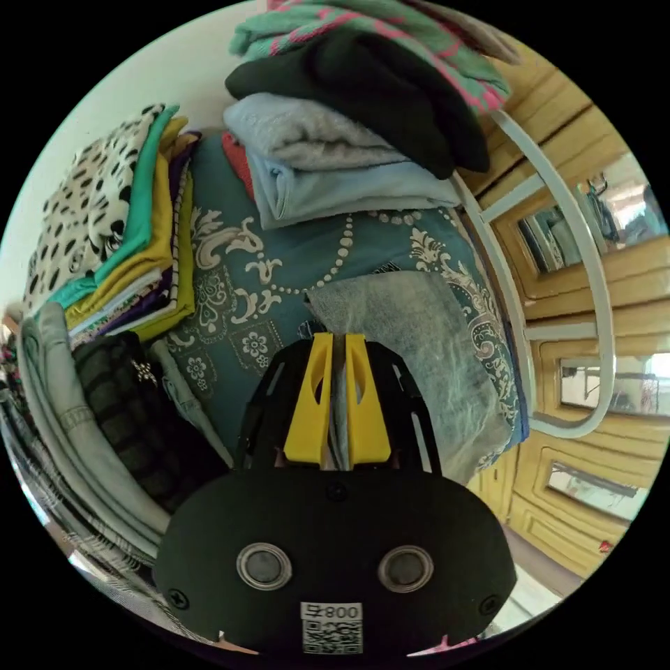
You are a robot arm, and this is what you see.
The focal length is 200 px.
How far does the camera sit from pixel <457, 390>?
about 20.8 cm
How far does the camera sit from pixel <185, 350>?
about 19.3 cm
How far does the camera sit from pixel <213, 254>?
about 20.0 cm
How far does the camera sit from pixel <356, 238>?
about 22.7 cm
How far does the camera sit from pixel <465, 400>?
about 21.0 cm
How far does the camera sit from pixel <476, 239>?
about 26.4 cm
